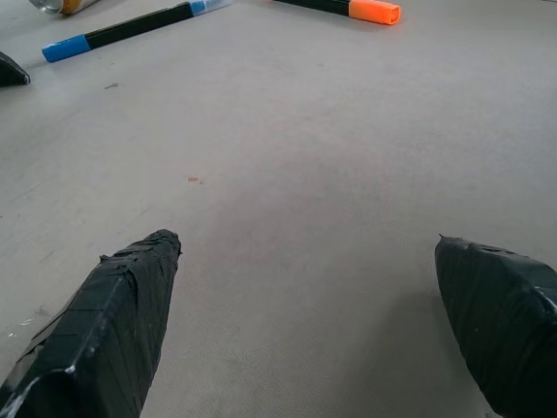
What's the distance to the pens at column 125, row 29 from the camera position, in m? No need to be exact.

About 0.27 m.

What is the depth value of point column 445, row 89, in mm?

About 167 mm.

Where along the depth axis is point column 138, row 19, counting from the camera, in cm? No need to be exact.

About 27 cm.

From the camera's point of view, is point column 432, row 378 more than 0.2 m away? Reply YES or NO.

NO.

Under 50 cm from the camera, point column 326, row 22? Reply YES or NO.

YES.

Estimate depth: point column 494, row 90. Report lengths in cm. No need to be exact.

About 16 cm.

